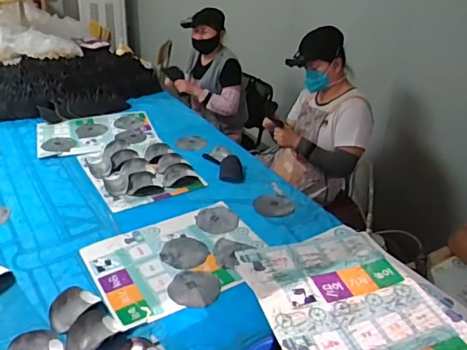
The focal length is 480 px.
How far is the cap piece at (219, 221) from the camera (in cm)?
169.0
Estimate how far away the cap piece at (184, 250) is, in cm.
153.3
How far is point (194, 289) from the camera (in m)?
1.385
